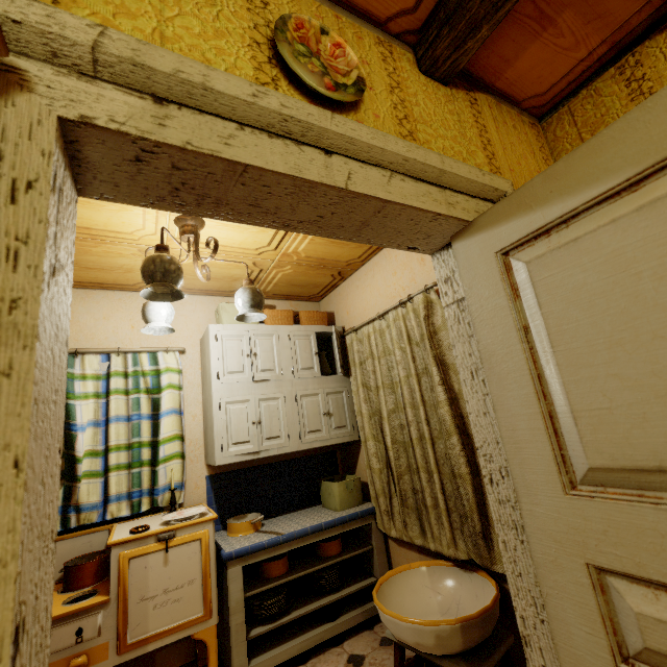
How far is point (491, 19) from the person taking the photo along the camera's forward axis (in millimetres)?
1147

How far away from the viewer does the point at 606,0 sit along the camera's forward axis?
1255 mm

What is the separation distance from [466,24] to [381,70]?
32 centimetres

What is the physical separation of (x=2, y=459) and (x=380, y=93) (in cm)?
133

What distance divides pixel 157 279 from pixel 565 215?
1639mm

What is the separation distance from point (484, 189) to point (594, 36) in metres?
0.95

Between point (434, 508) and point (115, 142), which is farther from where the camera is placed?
point (434, 508)

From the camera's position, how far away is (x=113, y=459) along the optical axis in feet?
8.29

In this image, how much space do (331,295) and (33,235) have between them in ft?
10.5

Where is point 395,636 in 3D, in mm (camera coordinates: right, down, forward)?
(322, 1573, 1732)

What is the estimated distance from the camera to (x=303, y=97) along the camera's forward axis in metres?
0.93

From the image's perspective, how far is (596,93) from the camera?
1532mm

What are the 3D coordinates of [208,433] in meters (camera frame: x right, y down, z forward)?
(-1.03, 0.82, 2.75)

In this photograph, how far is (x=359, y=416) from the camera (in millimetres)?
3008

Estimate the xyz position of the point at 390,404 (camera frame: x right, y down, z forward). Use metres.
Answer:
(0.44, 0.56, 2.60)

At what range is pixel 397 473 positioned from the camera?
2479 millimetres

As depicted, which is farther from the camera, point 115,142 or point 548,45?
point 548,45

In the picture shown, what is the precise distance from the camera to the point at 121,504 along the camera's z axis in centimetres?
248

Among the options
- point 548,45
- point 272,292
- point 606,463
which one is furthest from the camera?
point 272,292

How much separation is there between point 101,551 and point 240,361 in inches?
63.3

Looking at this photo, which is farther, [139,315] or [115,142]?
[139,315]

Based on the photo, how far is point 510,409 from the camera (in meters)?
0.99

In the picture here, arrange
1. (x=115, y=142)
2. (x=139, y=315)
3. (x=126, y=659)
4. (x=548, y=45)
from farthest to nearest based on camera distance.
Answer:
(x=139, y=315)
(x=126, y=659)
(x=548, y=45)
(x=115, y=142)
